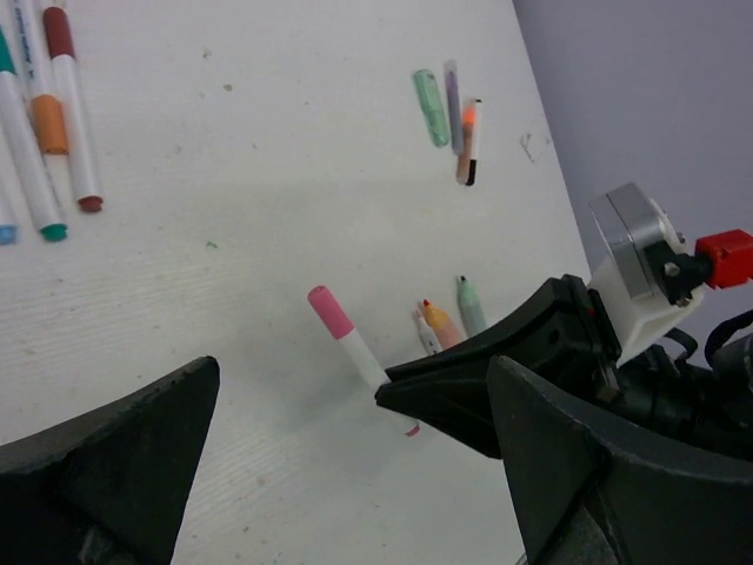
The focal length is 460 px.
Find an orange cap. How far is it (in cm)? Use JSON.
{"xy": [45, 106], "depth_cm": 25.5}
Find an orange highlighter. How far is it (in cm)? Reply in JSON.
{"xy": [448, 334], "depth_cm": 44.2}
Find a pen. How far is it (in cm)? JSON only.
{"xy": [85, 171], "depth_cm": 26.4}
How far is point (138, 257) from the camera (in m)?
0.281
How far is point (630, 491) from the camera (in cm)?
6.8
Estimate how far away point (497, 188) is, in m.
0.573
